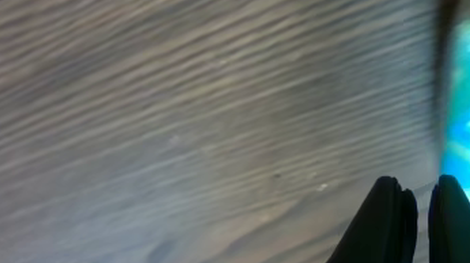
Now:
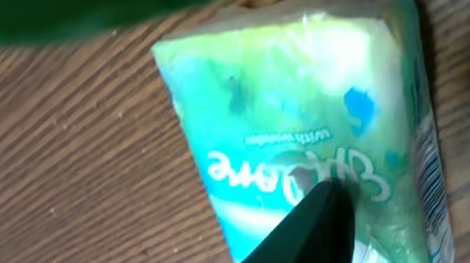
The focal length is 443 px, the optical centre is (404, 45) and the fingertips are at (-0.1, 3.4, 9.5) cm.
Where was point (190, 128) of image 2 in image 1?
[469, 89]
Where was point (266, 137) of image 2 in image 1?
out of view
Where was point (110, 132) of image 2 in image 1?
[278, 72]
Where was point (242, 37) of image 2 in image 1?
out of view
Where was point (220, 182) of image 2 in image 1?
out of view
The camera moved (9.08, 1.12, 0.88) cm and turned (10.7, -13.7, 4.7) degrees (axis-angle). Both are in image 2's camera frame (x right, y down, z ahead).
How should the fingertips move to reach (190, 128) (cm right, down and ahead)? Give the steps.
In image 1: (469, 89)
Lens distortion: small
Without the rotation = (469, 89) rotated by (-10.7, 13.7, -4.7) degrees = (596, 171)
Shift in x = 596 - 190 = 406 px
Pixels from centre = 596 - 404 = 192 px
Depth = (focal length × move right - pixels from centre × move ahead) / shift = (443 × 9.08 - 192 × 0.88) / 406 = (4022.44 - 168.96) / 406 = 3853.48 / 406 = 9.5 cm
Right of the camera = (x - centre x) × depth / focal length = (190 - 404) × 9.5 / 443 = -4.6 cm
Down from the camera = (y - centre y) × depth / focal length = (128 - 45) × 9.5 / 443 = 1.8 cm
From the fingertips = (right, down, depth) - fingertips = (-4.6, 1.8, 9.5) - (-0.1, 3.4, 9.5) = (-4.5, -1.6, 0.0) cm
Between the fingers? maybe
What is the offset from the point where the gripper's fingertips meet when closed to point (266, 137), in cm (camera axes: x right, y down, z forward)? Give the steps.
In image 1: out of view, so can't triangulate
Depth ≈ 9.1 cm
Right of the camera = (x - centre x) × depth / focal length = (266 - 404) × 9.1 / 443 = -2.8 cm
Down from the camera = (y - centre y) × depth / focal length = (137 - 45) × 9.1 / 443 = 1.9 cm
From the fingertips = (right, down, depth) - fingertips = (-2.8, 1.9, 9.1) - (-0.1, 3.4, 9.5) = (-2.7, -1.5, -0.4) cm
Between the fingers? maybe
